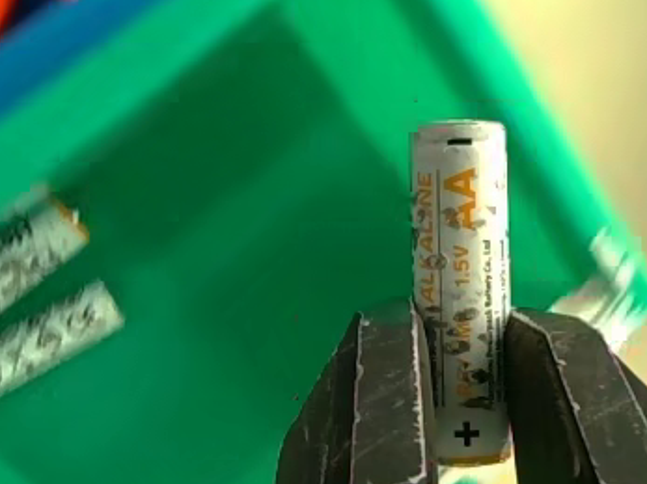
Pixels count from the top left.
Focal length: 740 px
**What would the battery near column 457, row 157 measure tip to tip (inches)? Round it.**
2 in

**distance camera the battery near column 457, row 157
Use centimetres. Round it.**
10 cm

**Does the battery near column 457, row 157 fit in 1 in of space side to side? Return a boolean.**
True

